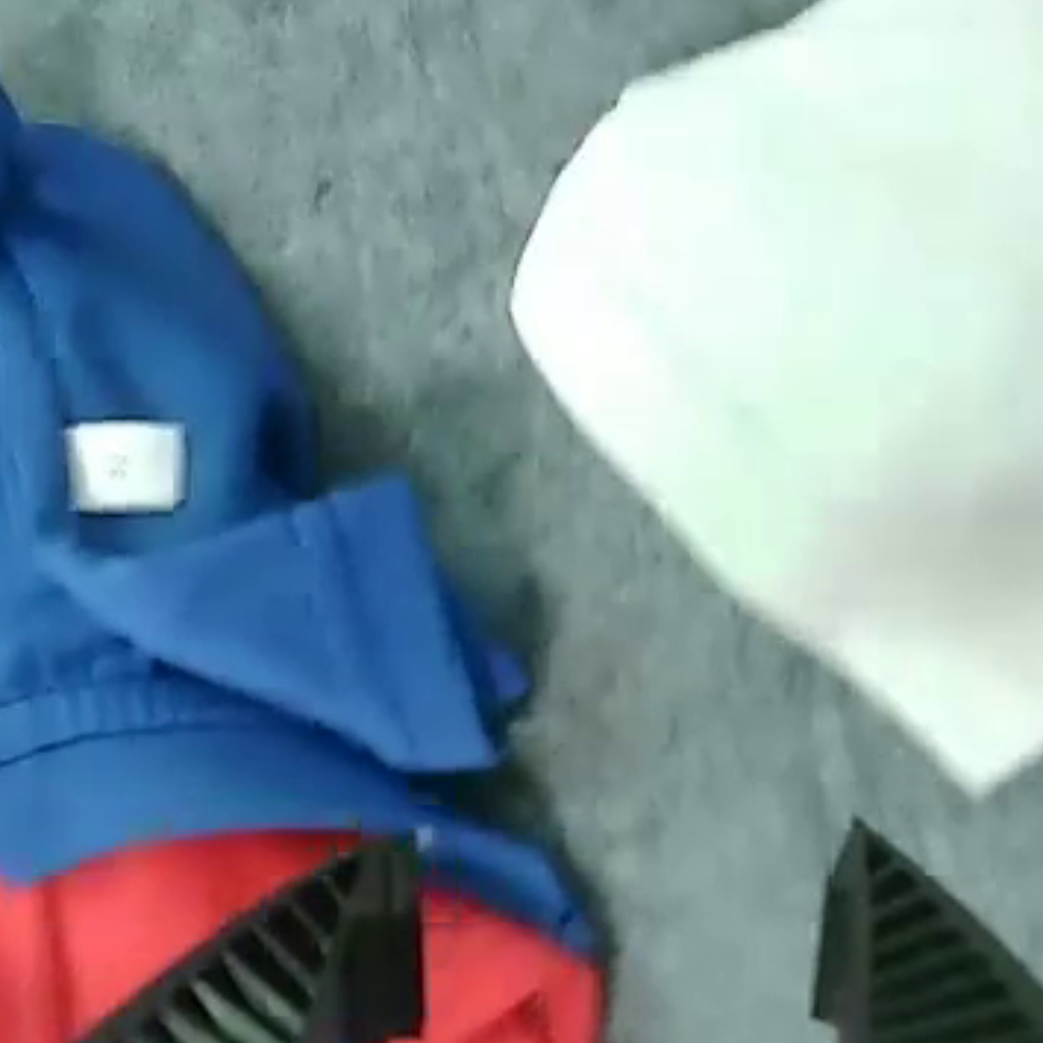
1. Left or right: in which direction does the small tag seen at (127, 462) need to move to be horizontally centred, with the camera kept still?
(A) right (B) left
(A) right
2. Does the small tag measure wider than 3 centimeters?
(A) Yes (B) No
(B) No
